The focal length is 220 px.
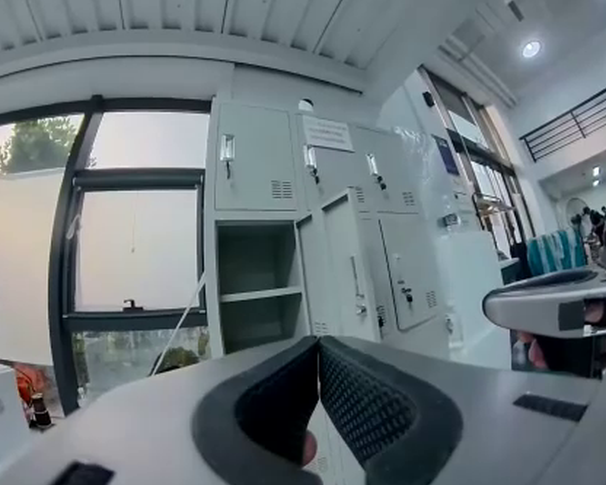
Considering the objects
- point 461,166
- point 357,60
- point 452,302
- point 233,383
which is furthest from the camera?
point 461,166

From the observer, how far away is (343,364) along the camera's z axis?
0.081m

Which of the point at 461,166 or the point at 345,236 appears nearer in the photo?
the point at 345,236

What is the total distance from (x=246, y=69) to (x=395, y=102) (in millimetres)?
1494

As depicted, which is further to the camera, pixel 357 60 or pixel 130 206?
pixel 357 60

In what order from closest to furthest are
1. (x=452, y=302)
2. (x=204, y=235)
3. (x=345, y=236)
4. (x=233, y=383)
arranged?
(x=233, y=383), (x=345, y=236), (x=204, y=235), (x=452, y=302)

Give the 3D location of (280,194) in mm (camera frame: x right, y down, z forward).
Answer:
(-73, -154, 691)

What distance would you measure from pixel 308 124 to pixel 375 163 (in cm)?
33.0

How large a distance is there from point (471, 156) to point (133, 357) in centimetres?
466.1

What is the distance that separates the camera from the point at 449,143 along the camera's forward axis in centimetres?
207.8

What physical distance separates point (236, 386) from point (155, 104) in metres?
2.011

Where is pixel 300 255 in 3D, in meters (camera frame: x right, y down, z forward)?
(-0.007, 0.040, 0.666)

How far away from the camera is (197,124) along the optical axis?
142.3cm

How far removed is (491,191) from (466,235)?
320.5 cm

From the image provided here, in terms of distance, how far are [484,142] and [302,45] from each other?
445.1cm

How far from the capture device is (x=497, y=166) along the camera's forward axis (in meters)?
3.346

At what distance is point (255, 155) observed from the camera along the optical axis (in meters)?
0.691

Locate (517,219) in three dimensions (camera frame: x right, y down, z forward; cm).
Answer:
(417.9, -40.2, 319.9)

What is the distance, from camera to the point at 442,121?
2.202 meters

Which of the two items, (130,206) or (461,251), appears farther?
(130,206)

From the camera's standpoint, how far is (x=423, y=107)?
2.100 meters

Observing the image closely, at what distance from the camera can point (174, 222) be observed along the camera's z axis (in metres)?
1.211

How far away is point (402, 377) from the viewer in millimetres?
62
